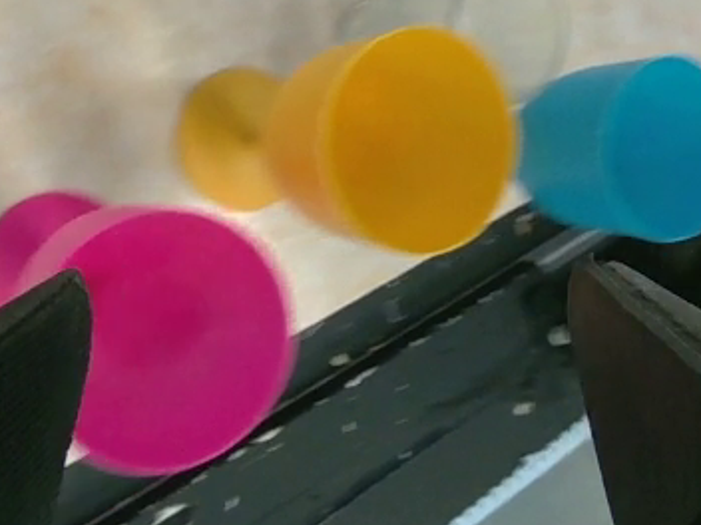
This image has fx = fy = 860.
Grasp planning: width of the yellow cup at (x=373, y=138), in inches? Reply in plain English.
Edge to edge, the yellow cup at (x=373, y=138) spans 2.7 in.
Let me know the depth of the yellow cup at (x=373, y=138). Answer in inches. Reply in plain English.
The range from the camera to the yellow cup at (x=373, y=138) is 12.3 in.
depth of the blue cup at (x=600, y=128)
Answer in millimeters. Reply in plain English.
Looking through the camera, the blue cup at (x=600, y=128) is about 354 mm away.
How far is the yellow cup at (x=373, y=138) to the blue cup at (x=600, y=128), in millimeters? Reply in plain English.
The distance separating the yellow cup at (x=373, y=138) and the blue cup at (x=600, y=128) is roughly 104 mm.
